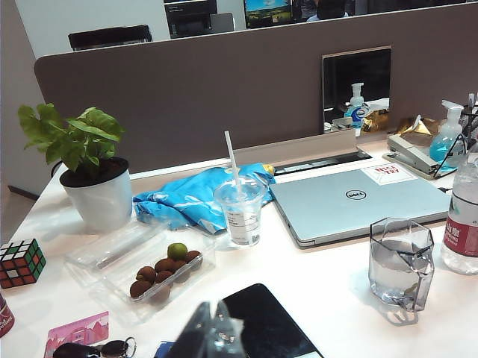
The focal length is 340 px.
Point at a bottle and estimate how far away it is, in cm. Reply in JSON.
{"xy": [460, 239], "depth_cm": 50.0}
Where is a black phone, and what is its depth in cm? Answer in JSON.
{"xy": [271, 333], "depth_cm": 44.8}
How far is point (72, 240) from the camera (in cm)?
70.7
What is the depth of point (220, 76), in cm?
87.2
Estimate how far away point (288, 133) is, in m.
0.978
